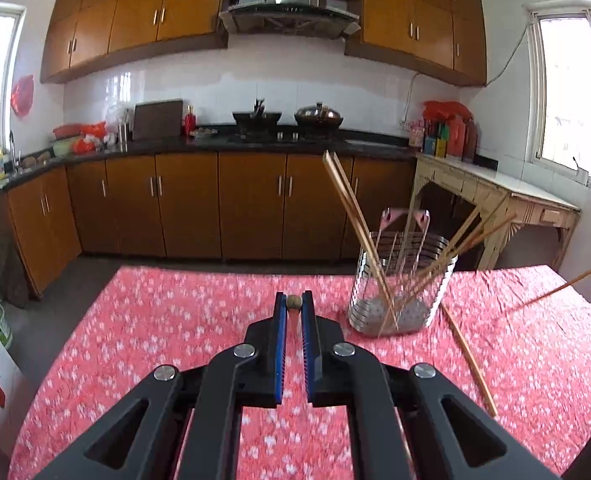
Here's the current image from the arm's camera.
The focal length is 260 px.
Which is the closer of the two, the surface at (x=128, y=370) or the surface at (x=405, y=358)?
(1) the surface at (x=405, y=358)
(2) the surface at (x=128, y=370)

(2) the surface at (x=128, y=370)

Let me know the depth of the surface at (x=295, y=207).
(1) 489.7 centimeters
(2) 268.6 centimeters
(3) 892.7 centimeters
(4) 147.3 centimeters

(4) 147.3 centimeters

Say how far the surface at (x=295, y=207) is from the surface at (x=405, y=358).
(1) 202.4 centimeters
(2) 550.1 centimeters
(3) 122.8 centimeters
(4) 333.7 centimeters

(3) 122.8 centimeters

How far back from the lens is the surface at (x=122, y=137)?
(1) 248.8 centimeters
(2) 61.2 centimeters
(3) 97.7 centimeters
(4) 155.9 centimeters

(4) 155.9 centimeters

